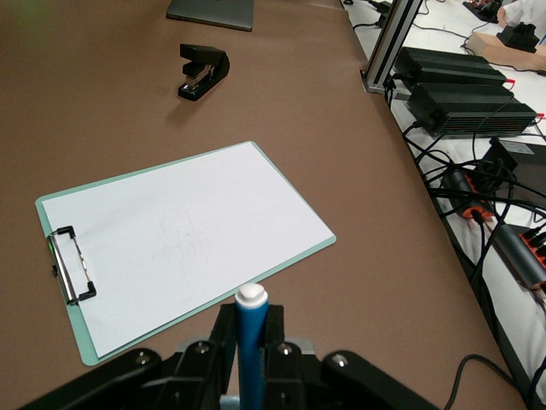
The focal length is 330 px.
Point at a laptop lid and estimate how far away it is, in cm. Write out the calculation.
Location: (224, 13)
Edges: (166, 15), (252, 15)
Apparent size = 252 − 166 = 86 px
Real size ≈ 22.4 cm
Depth = focal length × real size ÷ apparent size = 330 × 22.4 ÷ 86 = 86.0 cm
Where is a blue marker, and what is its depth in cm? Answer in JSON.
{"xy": [251, 298], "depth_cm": 14.3}
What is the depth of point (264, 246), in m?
0.409
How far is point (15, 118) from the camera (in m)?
0.479
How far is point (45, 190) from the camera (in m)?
0.406
